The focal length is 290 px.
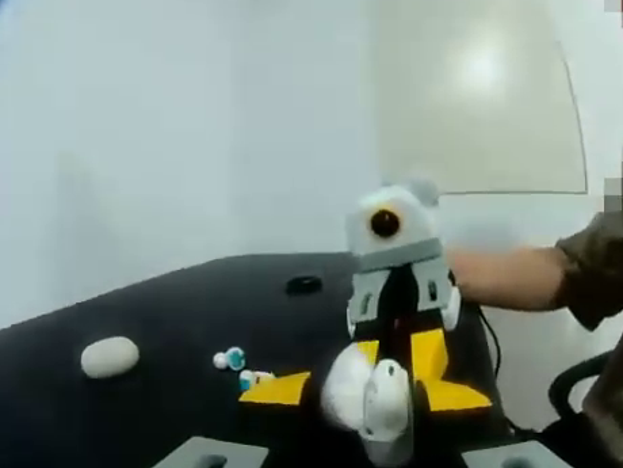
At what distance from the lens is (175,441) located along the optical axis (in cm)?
12.0

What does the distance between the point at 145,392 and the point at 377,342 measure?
7.08 inches

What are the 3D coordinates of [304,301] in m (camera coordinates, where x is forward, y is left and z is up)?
(0.376, 0.011, -0.089)

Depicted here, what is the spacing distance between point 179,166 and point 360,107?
53.4 cm

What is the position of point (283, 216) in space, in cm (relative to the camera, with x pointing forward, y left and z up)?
(87.6, 8.6, 5.3)

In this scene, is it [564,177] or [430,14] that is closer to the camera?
[564,177]

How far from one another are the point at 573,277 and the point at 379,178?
0.562 metres

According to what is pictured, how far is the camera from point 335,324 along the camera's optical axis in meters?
0.287

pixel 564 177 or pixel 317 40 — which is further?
pixel 317 40

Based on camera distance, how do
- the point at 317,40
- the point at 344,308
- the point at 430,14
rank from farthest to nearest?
the point at 317,40 → the point at 430,14 → the point at 344,308

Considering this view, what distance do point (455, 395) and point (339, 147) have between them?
2.510ft

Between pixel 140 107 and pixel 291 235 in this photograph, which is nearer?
pixel 140 107

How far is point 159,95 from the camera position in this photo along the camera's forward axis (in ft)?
2.091

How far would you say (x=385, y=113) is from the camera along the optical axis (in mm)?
715

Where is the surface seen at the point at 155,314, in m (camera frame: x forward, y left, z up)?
(0.357, 0.229, -0.109)

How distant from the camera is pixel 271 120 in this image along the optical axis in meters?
0.854

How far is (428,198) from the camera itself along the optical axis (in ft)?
0.723

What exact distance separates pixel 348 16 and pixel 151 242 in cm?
86.1

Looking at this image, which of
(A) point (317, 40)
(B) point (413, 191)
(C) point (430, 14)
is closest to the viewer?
(B) point (413, 191)

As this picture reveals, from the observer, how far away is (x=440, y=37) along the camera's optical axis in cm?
61.5

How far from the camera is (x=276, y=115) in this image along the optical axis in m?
0.846

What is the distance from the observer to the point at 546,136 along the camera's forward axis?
53.8 cm

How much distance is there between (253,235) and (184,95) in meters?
0.498
